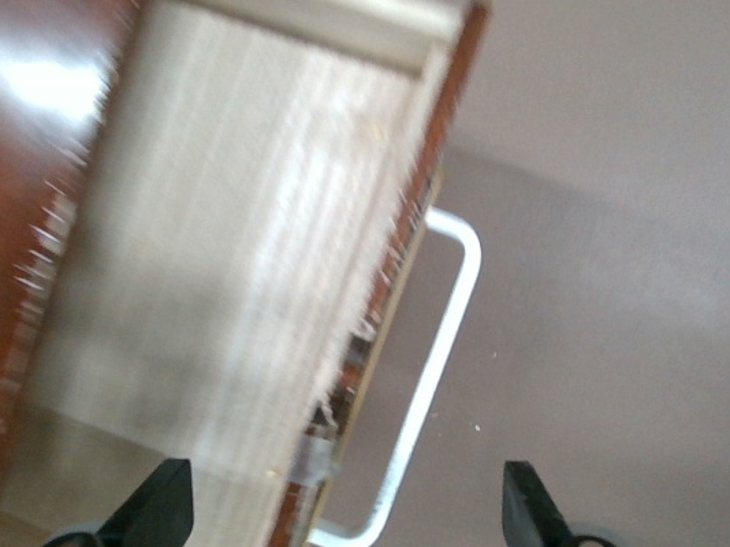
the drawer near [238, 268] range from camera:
29 cm
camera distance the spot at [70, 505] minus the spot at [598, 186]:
-8 cm
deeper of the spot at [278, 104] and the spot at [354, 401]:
the spot at [278, 104]
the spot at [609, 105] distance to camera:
37 cm
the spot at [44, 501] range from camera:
30 cm
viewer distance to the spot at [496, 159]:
39 cm
